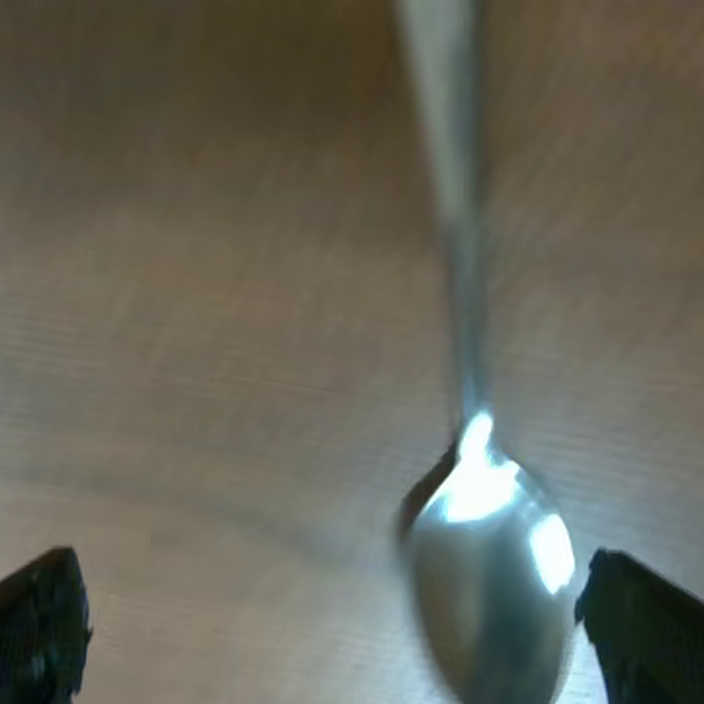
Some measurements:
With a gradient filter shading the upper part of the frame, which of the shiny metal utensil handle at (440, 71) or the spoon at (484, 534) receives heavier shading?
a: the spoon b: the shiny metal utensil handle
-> b
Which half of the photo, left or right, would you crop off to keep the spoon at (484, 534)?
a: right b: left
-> b
